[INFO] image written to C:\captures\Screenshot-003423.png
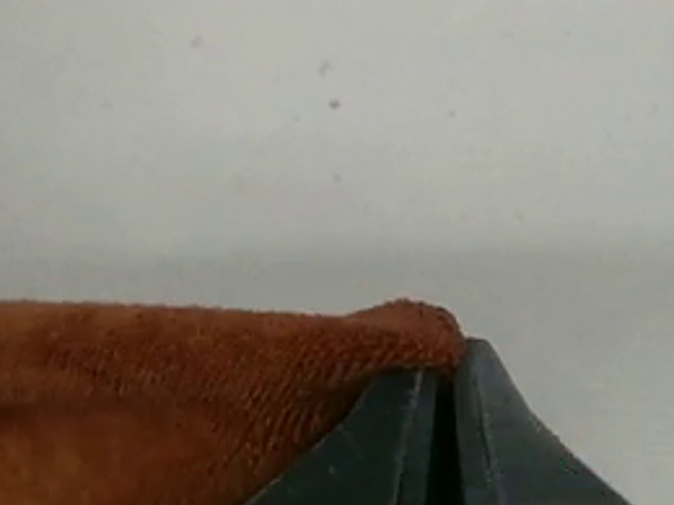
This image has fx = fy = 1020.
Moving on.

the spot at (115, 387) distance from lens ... 14.1 cm
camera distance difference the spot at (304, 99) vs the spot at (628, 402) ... 12.2 cm
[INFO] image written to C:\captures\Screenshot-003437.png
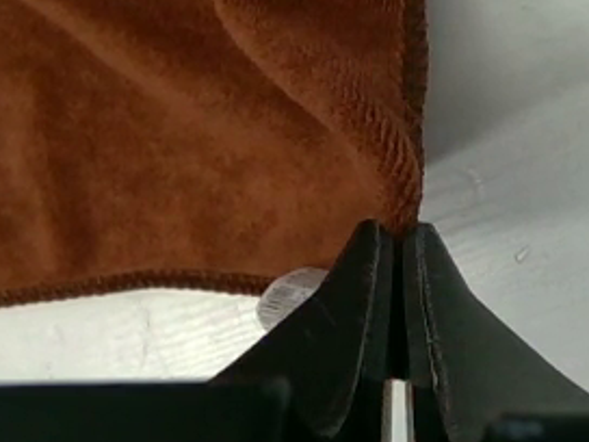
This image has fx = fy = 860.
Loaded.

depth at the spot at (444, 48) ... 20.0 cm
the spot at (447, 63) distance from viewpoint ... 20.1 cm
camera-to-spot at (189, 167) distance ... 22.8 cm
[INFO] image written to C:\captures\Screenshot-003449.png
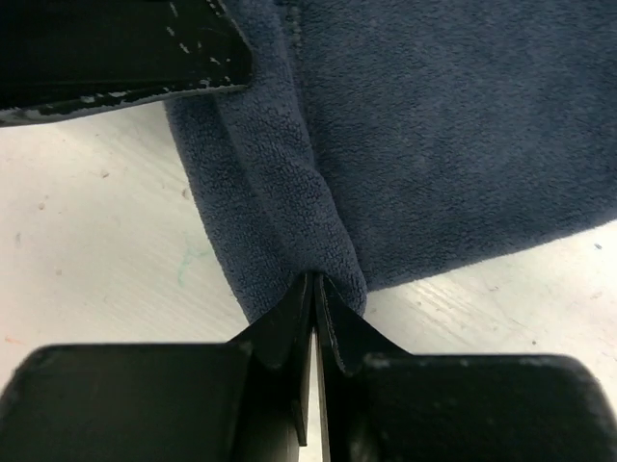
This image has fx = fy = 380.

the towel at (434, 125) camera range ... 13.9 cm
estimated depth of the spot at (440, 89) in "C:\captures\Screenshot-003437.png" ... 20.4 cm
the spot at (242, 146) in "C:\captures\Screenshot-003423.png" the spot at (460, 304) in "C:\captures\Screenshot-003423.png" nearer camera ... the spot at (460, 304) in "C:\captures\Screenshot-003423.png"
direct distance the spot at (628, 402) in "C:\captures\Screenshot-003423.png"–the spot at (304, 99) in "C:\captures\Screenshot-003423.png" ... 25.7 cm
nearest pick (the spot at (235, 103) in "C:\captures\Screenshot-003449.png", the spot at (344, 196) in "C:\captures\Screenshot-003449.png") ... the spot at (235, 103) in "C:\captures\Screenshot-003449.png"
